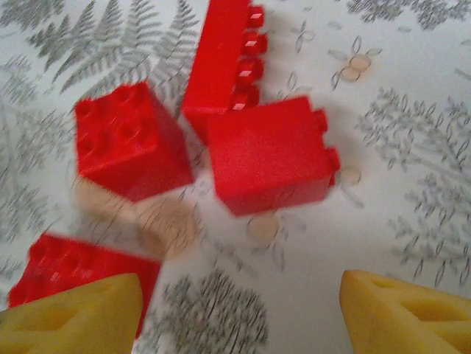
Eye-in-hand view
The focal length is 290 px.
The square brick located at (x=129, y=141) is the destination. Which way should the long brick located at (x=221, y=66) be pushed: left or right?
A) left
B) right
A
Based on the photo, is the square brick located at (x=129, y=141) narrow enough to grip with fingers that open to 2 centimetres?
A) No
B) Yes
A
To drag the long brick located at (x=221, y=66) across to the square brick located at (x=129, y=141), does it go up or down in the image?
A) down
B) up
A
